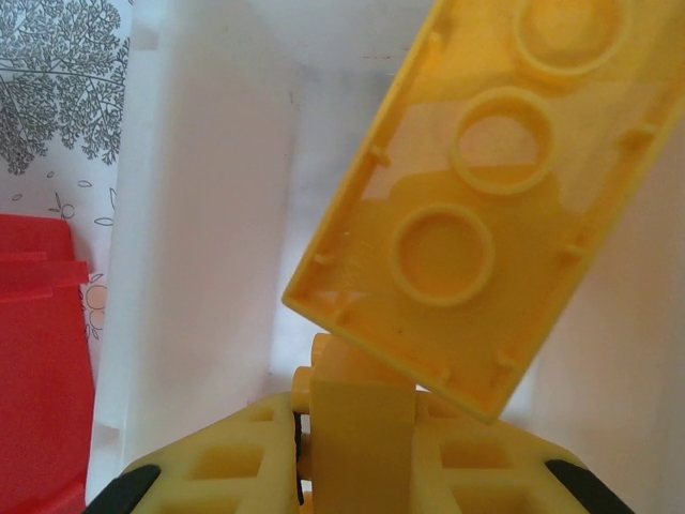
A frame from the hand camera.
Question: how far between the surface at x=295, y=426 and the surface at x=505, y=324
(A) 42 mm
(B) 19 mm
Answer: (A)

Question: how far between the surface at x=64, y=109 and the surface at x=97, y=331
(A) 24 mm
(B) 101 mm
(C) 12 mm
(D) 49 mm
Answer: (B)

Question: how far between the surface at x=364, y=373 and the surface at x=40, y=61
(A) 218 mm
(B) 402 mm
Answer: (A)

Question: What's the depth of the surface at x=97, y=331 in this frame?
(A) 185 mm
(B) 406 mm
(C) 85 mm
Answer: (A)

